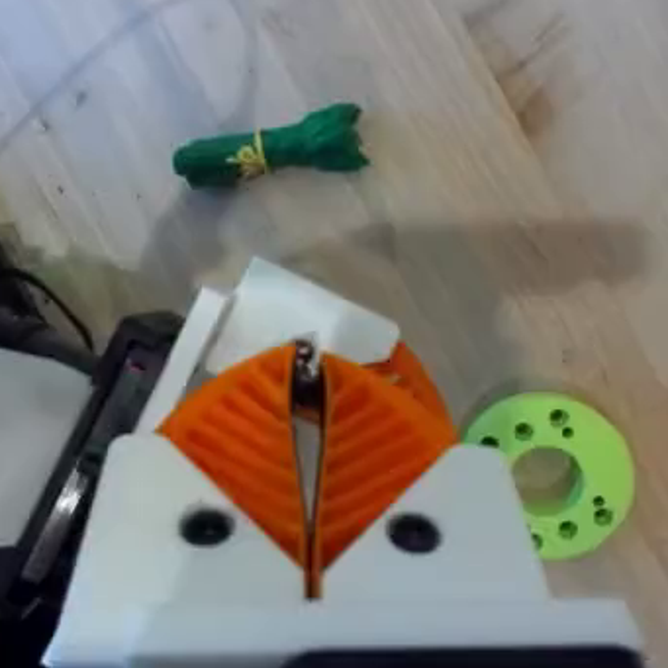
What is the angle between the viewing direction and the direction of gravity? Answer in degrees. 9
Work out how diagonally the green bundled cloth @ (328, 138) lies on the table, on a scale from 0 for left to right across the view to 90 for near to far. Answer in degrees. 9
